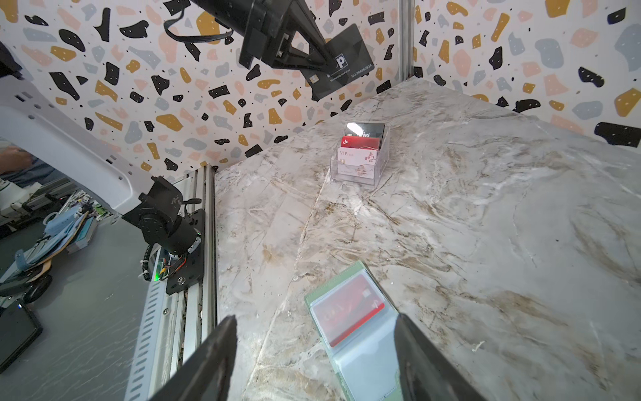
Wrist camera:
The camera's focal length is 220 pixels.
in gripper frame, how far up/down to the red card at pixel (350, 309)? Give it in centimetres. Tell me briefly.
It's 17.6 centimetres down.
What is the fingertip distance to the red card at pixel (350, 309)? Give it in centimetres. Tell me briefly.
About 23.4 centimetres from the red card at pixel (350, 309).
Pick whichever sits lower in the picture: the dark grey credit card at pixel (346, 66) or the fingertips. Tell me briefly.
The fingertips are lower in the picture.
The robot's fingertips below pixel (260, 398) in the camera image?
No.
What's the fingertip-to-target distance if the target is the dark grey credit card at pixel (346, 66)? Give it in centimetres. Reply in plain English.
Around 27.5 centimetres to the dark grey credit card at pixel (346, 66).
